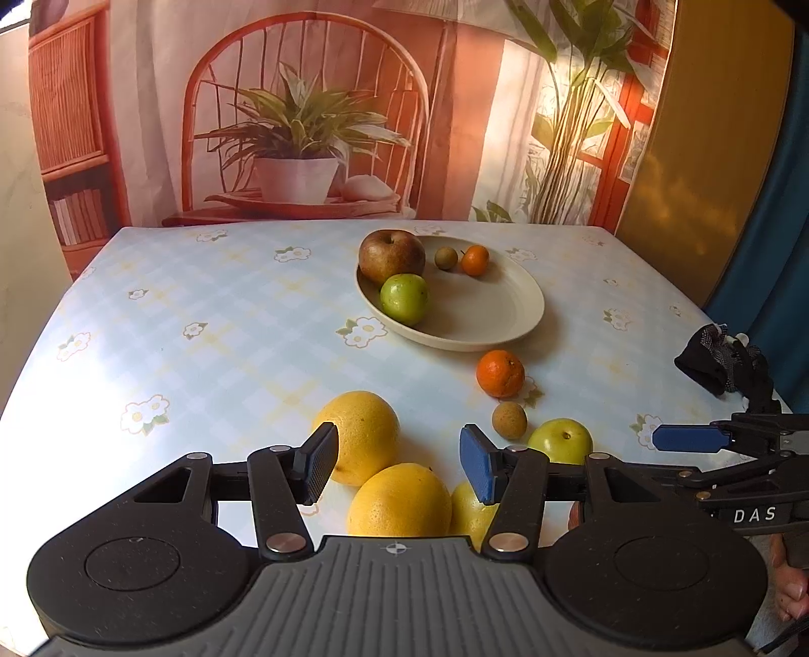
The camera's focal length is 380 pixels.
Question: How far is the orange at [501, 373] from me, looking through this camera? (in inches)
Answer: 11.2 in

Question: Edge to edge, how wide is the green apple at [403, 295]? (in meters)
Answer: 0.042 m

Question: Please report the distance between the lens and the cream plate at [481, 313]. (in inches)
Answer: 14.9 in

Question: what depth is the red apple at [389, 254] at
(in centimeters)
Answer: 35.0 cm

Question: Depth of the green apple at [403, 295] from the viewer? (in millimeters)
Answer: 326 mm

